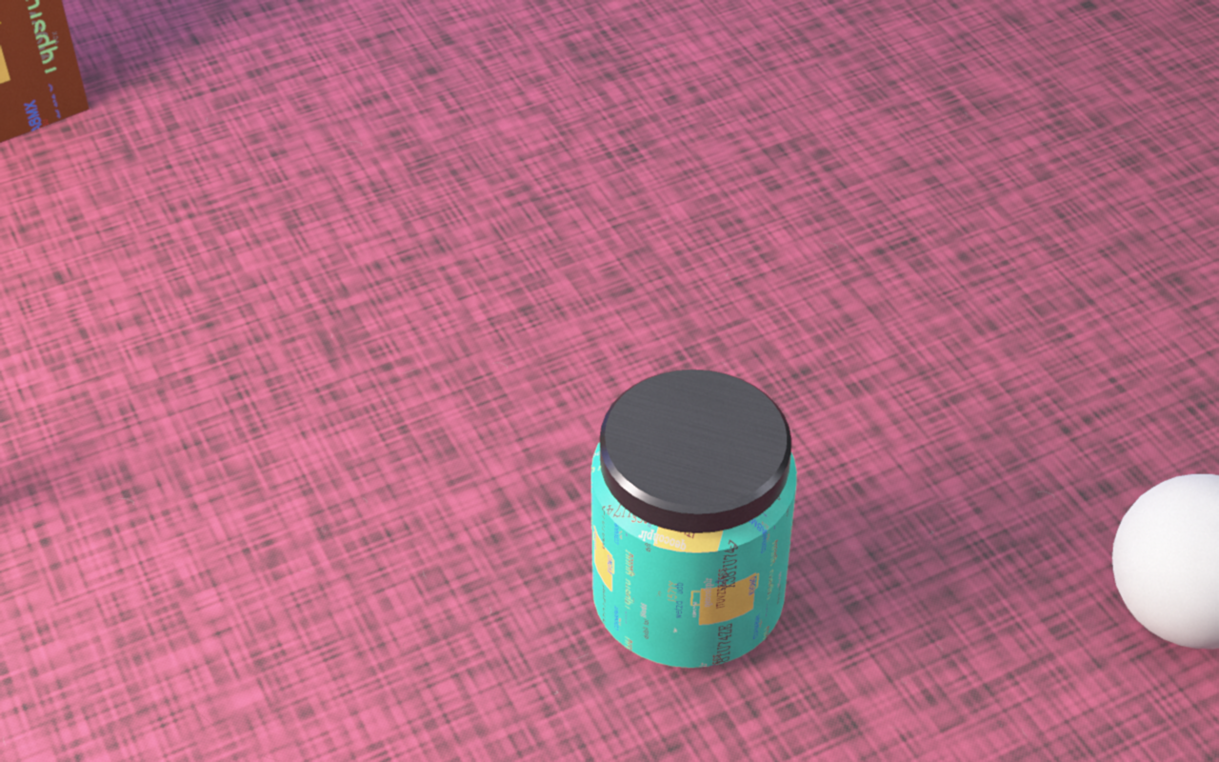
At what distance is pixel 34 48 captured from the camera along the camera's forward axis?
0.941 m

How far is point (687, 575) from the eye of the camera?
701 mm

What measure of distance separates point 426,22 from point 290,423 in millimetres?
290

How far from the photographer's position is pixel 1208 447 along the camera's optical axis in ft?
2.712

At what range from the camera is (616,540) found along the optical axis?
0.707 m

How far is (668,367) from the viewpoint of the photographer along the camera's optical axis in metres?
0.859

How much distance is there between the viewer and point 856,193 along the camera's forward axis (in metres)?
0.938

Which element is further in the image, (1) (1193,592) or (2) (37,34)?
(2) (37,34)

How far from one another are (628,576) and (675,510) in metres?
0.047

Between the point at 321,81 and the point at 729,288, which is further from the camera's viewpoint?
the point at 321,81

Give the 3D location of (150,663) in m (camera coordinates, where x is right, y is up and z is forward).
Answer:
(-0.178, -0.110, 0.752)

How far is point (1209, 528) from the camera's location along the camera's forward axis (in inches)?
28.09

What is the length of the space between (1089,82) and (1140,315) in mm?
170

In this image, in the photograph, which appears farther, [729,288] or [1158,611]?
[729,288]

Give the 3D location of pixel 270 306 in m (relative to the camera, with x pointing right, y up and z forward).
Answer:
(-0.155, 0.034, 0.886)

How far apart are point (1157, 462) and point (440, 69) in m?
0.418

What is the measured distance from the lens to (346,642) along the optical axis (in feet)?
2.488

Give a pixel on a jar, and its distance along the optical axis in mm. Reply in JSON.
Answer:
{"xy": [691, 517], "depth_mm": 681}
